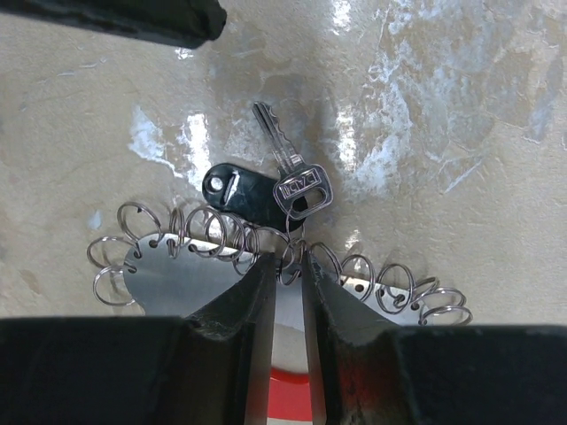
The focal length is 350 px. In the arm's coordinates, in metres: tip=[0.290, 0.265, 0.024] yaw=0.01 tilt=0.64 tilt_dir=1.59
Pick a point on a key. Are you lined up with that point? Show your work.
Key: pixel (299, 177)
Where the gripper would land if it went straight down: (287, 248)
Error right in the picture ≈ 0.005 m
Error up in the picture ≈ 0.034 m
Picture right, in the arm's axes = (cos(yaw), sin(yaw)) = (cos(0.01), sin(0.01)) = (1.000, 0.010)
Picture up, in the arm's axes = (-sin(yaw), cos(yaw)) = (-0.010, 1.000)
Move = error right × picture right + error up × picture up = 0.005 × (1.000, 0.010) + 0.034 × (-0.010, 1.000) = (0.005, 0.034) m
Target = tip + move = (0.290, 0.265) + (0.005, 0.034) = (0.295, 0.299) m
Distance to move = √(0.005² + 0.034²) = 0.034 m
Lined up (within 0.02 m)? 0.034 ≥ 0.02, so no
